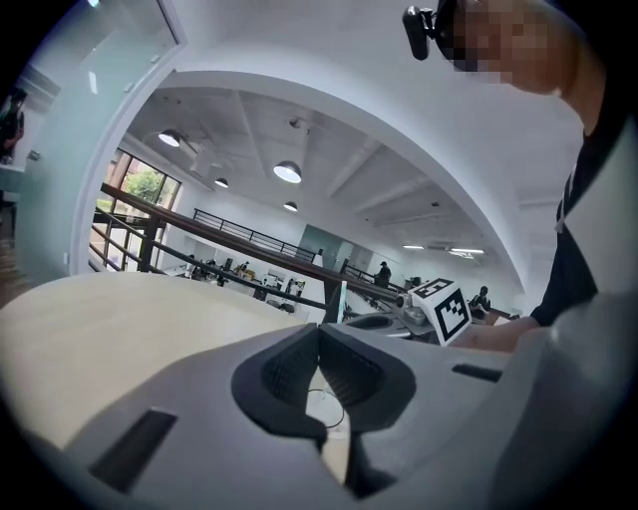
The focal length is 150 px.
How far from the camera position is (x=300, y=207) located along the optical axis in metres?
6.181

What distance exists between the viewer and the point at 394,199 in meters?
4.337

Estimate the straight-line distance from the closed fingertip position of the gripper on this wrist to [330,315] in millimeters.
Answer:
946

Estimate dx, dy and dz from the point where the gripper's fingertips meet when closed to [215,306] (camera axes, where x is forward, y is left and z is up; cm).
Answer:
(38.2, 39.2, -14.9)

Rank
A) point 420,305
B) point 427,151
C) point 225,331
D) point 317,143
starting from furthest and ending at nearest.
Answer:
point 317,143
point 427,151
point 225,331
point 420,305

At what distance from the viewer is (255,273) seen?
741.2cm

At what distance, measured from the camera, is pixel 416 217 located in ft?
14.931

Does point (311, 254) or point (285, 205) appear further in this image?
point (311, 254)

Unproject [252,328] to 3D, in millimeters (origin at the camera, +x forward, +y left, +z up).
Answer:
(482, 230, -269)

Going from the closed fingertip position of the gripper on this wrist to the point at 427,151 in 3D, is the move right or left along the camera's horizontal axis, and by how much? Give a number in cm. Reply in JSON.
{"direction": "right", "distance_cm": 87.0}

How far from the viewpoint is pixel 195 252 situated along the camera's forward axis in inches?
261.38

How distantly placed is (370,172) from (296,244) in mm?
4011

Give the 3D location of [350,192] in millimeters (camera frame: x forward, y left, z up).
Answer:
(5164, -1199, 2183)

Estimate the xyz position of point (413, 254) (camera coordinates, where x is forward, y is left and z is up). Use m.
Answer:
(6.477, -4.569, -0.072)

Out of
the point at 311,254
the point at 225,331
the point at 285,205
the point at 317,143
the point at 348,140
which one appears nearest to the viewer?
the point at 225,331

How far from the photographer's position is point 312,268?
2.923ft

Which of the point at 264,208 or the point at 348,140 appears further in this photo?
the point at 264,208

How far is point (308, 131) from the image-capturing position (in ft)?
8.233

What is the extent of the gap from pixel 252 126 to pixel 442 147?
3.927 m

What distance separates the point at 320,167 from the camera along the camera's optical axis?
13.918 ft

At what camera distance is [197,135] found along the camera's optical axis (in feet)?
9.404

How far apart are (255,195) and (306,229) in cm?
259.4

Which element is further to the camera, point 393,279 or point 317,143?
point 393,279

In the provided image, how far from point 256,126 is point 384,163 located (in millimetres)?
3236

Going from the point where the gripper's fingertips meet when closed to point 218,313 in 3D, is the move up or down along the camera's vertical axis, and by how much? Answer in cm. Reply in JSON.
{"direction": "down", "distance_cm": 16.4}

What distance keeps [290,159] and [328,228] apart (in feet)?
10.452

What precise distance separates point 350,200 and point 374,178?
1.964 metres
